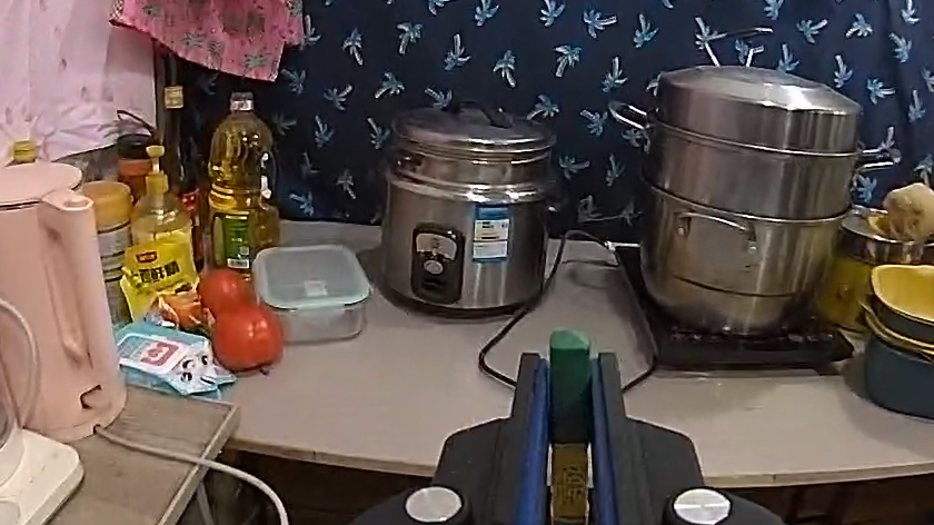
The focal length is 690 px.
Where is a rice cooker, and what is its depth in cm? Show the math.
Pixel: (470, 213)
Edges: (384, 208), (546, 217)
Span in pixels = √((546 - 384)² + (217 - 208)²) = 162 px
Physical span ≈ 22.3 cm
Depth = focal length · physical span / span in pixels = 690 · 22.3 / 162 = 95.0 cm
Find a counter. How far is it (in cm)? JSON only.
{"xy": [746, 418], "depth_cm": 76.4}
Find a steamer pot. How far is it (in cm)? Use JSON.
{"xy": [758, 200], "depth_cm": 80.2}
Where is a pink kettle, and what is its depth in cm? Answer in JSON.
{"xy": [40, 301], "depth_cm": 46.0}
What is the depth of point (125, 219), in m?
0.754
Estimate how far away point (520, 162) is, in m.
0.913
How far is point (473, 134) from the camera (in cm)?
89.3
